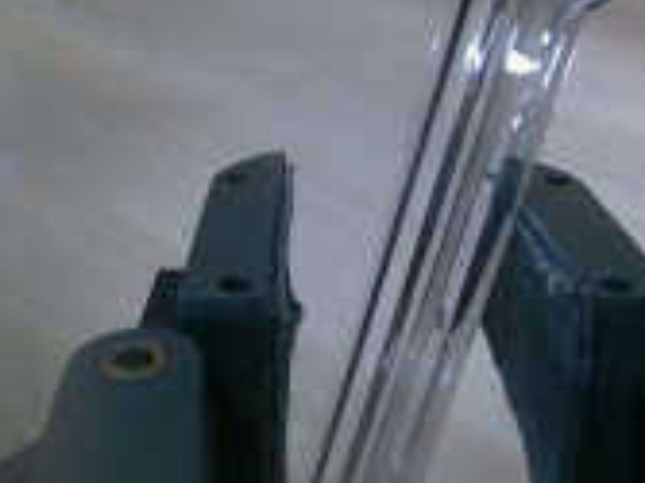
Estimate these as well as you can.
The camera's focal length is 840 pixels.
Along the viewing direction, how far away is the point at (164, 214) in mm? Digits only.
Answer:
183
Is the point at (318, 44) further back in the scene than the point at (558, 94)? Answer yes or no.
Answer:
yes
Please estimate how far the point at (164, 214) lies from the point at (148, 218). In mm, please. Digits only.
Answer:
4
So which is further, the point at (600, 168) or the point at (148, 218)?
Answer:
point at (148, 218)
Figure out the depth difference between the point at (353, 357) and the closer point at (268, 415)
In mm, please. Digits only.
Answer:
67
